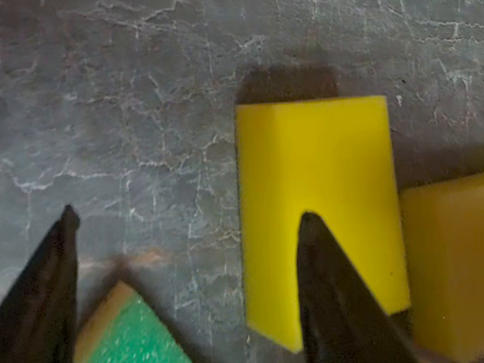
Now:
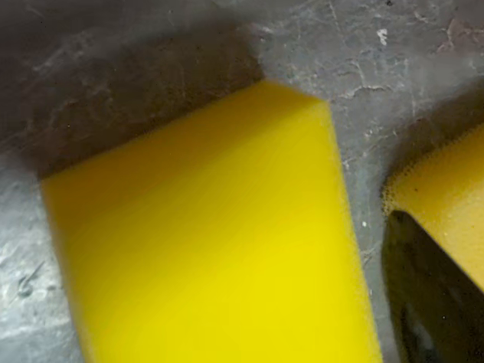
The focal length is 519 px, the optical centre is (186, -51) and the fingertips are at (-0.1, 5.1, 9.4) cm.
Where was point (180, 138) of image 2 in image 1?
[306, 102]
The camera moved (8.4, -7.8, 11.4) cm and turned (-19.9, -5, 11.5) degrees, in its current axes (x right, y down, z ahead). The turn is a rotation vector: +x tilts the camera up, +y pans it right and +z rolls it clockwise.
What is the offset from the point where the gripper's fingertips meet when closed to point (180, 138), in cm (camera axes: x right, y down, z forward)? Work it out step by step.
Match in image 1: (306, 102)
Lens distortion: small
Without the rotation = (306, 102) rotated by (19.9, 5, -11.5) degrees = (360, -111)
Shift in y = -111 − 138 = -249 px
Pixels from centre = -111 − (-51) = -60 px
Depth = (focal length × move down − pixels from centre × move ahead) ÷ shift = (519 × (-7.8) − (-60) × 11.4) ÷ (-249) = (-4048.2 − (-684)) ÷ (-249) = -3364.2 ÷ (-249) = 13.5 cm
Right of the camera ≈ -0.2 cm
Down from the camera ≈ 4.6 cm
Offset = (right, down, depth) − fingertips = (-0.2, 4.6, 13.5) − (-0.1, 5.1, 9.4) = (-0.1, -0.5, 4.1) cm
Would the fingertips close on that exact spot? no
